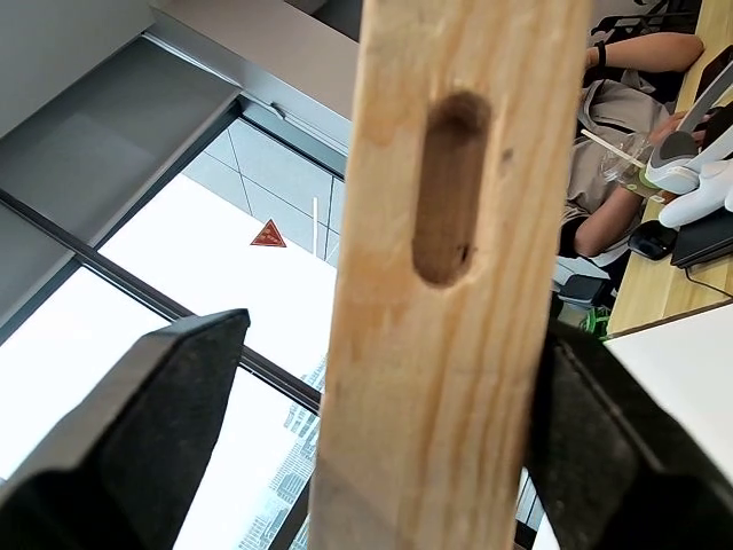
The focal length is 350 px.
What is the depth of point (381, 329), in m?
0.068
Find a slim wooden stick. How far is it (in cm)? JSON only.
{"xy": [470, 83], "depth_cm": 6.5}
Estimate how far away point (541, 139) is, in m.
0.067
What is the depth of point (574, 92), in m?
0.067
